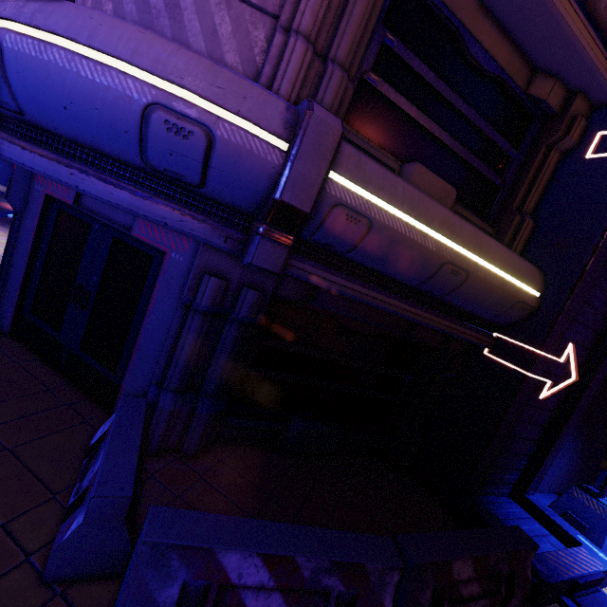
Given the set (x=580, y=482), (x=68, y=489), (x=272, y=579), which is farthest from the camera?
(x=580, y=482)

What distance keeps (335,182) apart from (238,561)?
145 inches

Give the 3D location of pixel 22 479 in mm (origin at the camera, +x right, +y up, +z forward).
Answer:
(-2979, -1864, 3215)

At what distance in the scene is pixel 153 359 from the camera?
13.8ft

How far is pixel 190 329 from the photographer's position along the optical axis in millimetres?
4016

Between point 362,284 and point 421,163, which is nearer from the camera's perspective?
point 362,284

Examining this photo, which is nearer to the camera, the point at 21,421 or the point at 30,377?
the point at 21,421

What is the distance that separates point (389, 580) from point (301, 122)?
4568mm

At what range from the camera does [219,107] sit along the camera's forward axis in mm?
2830

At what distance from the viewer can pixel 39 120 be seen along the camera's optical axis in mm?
3117

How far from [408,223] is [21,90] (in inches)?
168

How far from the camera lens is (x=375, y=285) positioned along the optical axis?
446 cm

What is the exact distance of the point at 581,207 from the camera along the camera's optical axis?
5.15 meters

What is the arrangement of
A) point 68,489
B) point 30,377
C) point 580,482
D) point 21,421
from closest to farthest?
point 68,489, point 21,421, point 30,377, point 580,482

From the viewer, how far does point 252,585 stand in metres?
2.59

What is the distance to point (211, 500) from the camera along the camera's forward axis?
3867 mm

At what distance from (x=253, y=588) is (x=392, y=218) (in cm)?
397

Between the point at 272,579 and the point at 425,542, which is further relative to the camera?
the point at 425,542

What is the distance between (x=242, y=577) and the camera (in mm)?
2570

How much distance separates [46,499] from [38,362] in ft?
9.17

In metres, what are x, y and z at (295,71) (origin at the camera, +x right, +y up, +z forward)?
(-0.09, 2.61, 3.42)

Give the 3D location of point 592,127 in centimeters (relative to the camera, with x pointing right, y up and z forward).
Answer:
(510, 311, 536)

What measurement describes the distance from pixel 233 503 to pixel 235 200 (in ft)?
12.4
